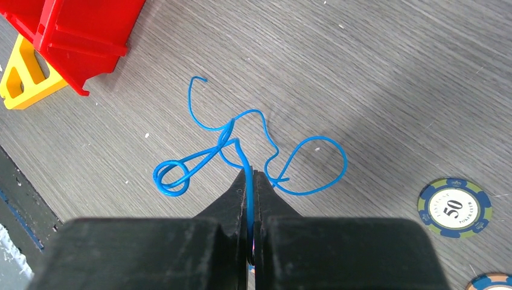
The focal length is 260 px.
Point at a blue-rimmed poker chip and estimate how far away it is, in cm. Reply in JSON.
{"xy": [454, 202], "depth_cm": 17.0}
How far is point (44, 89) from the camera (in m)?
0.302
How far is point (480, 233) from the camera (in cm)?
16.8
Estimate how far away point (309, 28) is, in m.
0.196
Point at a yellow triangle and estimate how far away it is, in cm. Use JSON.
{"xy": [23, 72], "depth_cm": 31.4}
